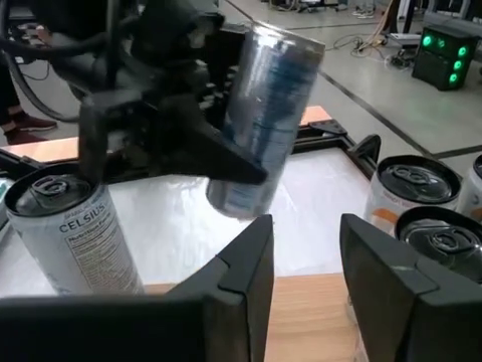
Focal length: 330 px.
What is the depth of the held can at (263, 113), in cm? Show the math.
Physical size ≈ 13.0 cm
Edges: (231, 216), (289, 32)
Size in the image = √((289 − 231)² + (216 − 32)²) = 193 px
Distance = focal length × physical size / size in the image = 330 × 13.0 / 193 = 22.2 cm
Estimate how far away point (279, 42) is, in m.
0.187
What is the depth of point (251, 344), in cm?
6.5
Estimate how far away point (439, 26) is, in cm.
271.6
